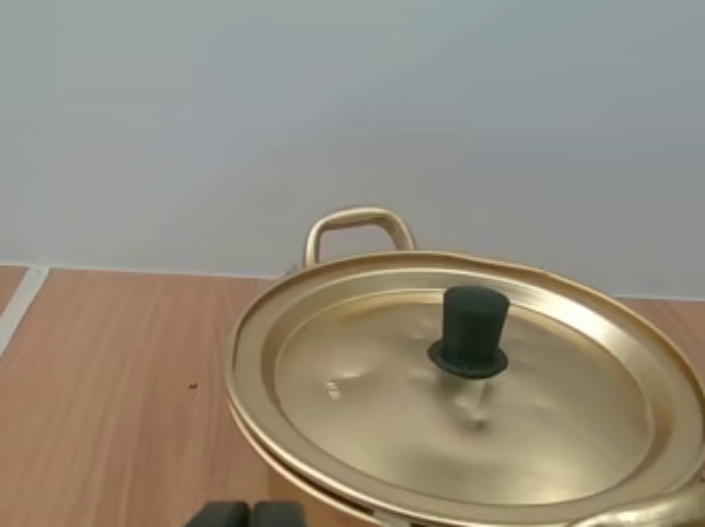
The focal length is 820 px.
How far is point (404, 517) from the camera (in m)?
0.224
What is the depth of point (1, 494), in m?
0.321
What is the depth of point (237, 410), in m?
0.259
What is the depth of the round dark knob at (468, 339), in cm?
28.2
